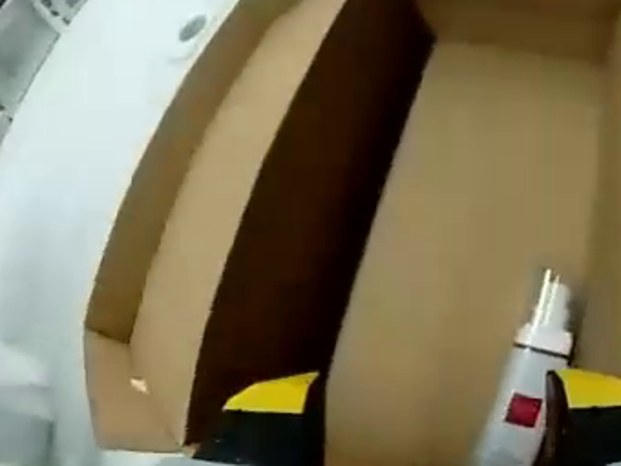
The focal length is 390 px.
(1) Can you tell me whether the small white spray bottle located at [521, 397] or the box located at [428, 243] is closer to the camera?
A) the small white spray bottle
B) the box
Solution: A)
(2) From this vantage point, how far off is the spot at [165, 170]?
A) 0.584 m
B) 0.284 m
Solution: B)
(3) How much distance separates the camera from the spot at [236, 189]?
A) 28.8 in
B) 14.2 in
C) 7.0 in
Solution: C)
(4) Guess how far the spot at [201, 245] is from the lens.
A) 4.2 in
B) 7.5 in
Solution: B)
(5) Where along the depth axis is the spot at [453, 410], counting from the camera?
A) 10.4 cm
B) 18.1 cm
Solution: B)
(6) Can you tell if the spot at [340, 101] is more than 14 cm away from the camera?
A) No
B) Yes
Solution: B)
